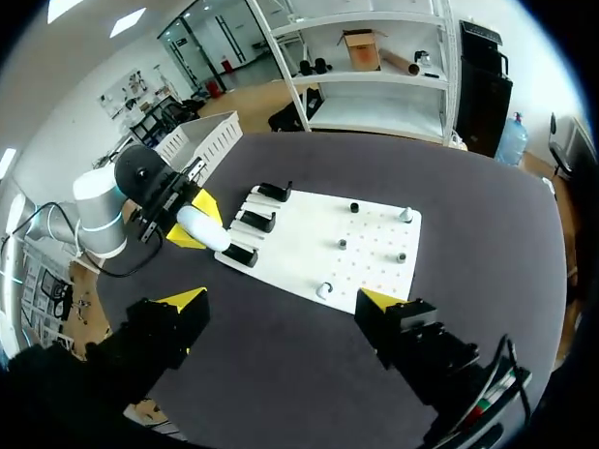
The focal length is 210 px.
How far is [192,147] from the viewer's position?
629 mm

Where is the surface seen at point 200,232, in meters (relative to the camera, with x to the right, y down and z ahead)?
(-0.081, 0.007, 0.155)

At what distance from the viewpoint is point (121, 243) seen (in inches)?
12.16

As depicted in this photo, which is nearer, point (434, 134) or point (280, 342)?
point (280, 342)

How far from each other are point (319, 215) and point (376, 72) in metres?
1.202

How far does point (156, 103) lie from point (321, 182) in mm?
4117

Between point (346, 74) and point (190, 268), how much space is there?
133.2 centimetres

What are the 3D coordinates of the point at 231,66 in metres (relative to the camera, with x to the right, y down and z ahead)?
(-1.342, -3.263, 3.106)

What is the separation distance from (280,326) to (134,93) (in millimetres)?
4194

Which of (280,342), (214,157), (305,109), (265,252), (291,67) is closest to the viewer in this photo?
(280,342)

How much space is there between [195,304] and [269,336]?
0.188 metres

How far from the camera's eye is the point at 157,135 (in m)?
2.499

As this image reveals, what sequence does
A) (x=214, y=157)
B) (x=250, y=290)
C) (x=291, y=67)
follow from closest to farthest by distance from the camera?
(x=250, y=290) < (x=214, y=157) < (x=291, y=67)

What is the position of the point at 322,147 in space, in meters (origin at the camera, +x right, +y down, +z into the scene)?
(0.050, -0.160, 0.405)

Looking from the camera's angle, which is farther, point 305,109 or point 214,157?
point 305,109

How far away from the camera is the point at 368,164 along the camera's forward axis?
0.343m

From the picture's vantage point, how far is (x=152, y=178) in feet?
0.678

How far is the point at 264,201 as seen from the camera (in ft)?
1.170

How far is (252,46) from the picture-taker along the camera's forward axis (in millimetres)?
2982

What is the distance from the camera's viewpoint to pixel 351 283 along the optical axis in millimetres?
242

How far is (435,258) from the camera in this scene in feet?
0.741

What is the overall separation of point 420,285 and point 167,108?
2.848m

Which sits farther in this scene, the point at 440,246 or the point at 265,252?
the point at 265,252
